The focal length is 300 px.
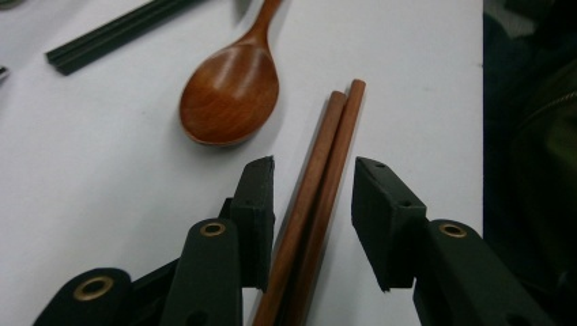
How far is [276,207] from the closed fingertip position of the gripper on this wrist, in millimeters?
18

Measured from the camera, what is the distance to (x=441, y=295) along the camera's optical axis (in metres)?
0.060

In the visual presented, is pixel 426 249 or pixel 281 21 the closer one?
pixel 426 249

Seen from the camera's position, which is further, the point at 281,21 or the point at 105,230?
the point at 281,21

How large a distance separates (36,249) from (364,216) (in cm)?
12.0

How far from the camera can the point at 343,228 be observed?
0.125m

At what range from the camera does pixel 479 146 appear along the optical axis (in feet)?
0.499

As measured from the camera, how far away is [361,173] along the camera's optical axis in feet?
0.294

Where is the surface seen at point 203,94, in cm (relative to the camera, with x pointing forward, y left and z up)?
(12.9, 3.7, 3.0)

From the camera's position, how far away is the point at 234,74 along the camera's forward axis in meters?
0.136

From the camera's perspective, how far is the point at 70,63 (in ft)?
0.470

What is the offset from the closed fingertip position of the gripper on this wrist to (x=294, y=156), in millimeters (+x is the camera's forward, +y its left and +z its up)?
(25, 7, 10)

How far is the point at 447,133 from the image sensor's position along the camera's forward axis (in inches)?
6.06

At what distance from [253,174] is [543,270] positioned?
21.7 centimetres

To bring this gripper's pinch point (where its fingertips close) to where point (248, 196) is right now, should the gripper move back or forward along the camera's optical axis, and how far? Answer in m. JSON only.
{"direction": "back", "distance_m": 0.037}

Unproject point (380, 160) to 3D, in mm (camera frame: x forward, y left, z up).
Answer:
(142, -44, 1)

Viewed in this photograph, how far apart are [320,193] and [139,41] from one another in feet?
0.422

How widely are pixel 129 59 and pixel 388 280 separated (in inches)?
6.28

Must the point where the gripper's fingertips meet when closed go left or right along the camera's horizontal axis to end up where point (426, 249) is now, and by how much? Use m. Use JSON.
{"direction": "right", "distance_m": 0.021}

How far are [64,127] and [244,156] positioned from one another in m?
0.083

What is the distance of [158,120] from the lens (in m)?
0.140

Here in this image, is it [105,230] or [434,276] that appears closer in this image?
[434,276]

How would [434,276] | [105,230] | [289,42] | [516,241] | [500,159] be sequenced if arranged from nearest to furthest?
[434,276] < [105,230] < [289,42] < [516,241] < [500,159]

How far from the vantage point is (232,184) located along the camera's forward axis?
12.9 centimetres

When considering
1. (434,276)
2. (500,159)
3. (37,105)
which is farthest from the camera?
(500,159)

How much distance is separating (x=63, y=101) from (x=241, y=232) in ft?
0.412

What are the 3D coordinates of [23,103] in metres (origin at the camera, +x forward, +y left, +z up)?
(0.136, 0.123, 0.028)
